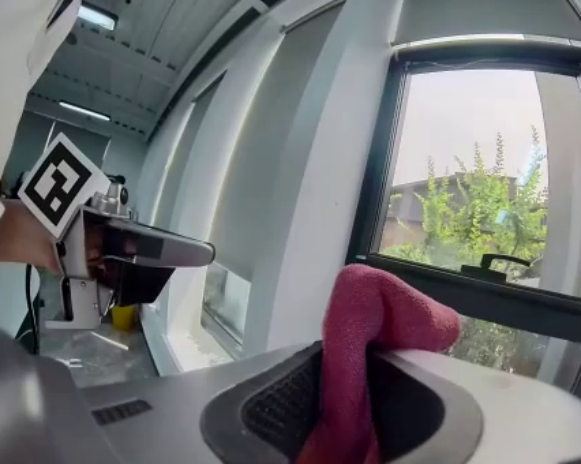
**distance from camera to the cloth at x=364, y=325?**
8.7 centimetres.

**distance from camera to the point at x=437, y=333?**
7.7 centimetres.

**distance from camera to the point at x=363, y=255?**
57.3 centimetres.

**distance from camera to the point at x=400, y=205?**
62.1 centimetres.

